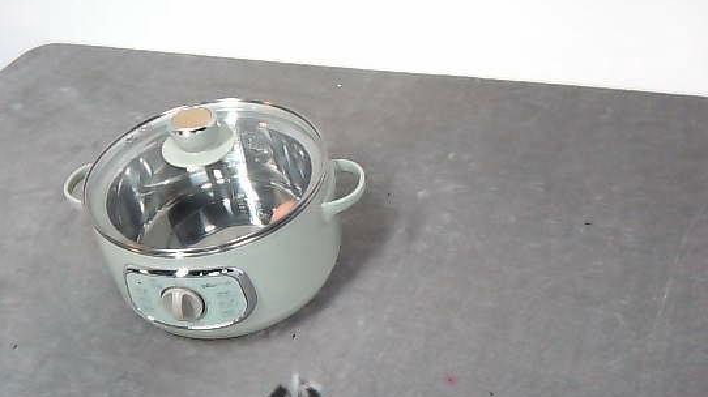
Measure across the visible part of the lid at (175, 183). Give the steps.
Real size: about 23.7 cm
Edges: (84, 202), (324, 154)
Apparent size = sqrt((324 - 84)^2 + (202 - 154)^2) = 245 px
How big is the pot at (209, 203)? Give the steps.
Real size: about 23.7 cm
Edges: (114, 278), (326, 155)
Apparent size = sqrt((326 - 114)^2 + (278 - 155)^2) = 245 px
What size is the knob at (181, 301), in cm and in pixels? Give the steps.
Real size: about 3.9 cm
Edges: (168, 288), (198, 318)
Apparent size = sqrt((198 - 168)^2 + (318 - 288)^2) = 42 px
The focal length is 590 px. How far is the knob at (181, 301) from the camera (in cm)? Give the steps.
Distance from the camera = focal length * real size / apparent size = 590 * 3.9 / 42 = 54.8 cm
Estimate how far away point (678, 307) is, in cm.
55.9
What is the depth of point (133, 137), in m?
0.619
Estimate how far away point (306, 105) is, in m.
0.888
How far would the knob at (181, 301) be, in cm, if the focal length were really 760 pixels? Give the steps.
Distance from the camera = focal length * real size / apparent size = 760 * 3.9 / 42 = 70.6 cm
